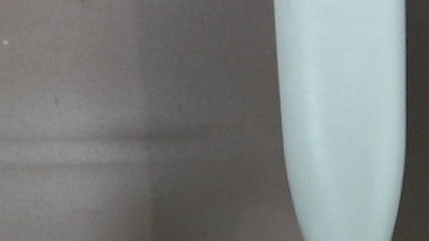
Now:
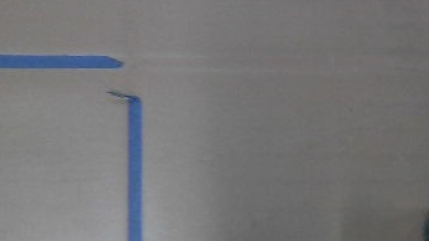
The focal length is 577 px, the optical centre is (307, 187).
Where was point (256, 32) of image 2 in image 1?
out of view
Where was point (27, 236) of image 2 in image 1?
out of view
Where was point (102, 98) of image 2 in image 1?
out of view
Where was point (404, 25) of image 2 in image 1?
out of view
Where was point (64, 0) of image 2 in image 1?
out of view
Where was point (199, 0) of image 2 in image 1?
out of view
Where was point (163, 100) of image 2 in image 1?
out of view
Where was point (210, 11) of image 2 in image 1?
out of view
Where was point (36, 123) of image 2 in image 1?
out of view
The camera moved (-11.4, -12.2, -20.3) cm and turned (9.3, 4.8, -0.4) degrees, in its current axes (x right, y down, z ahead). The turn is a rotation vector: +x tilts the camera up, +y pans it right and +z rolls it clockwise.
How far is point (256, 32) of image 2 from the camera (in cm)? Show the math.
Match in image 1: out of view, so can't triangulate
Estimated depth ≈ 43.6 cm
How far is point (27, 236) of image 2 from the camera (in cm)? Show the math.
Match in image 1: out of view, so can't triangulate
Estimated depth ≈ 42.1 cm
